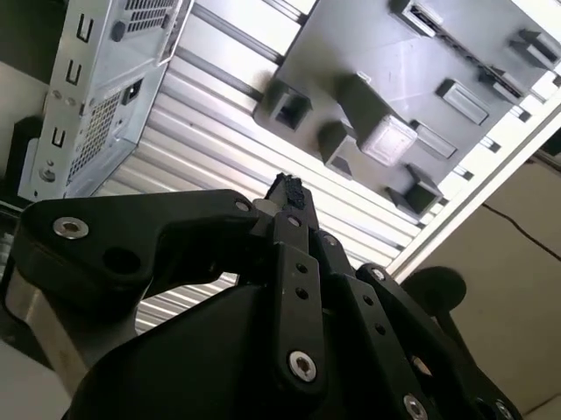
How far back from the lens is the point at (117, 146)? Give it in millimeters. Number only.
329

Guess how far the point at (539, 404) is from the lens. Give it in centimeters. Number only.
224.1

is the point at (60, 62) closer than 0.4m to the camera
yes

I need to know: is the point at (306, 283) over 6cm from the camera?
yes

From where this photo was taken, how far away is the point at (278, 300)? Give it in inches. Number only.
3.0

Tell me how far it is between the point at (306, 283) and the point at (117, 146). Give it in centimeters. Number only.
30.3

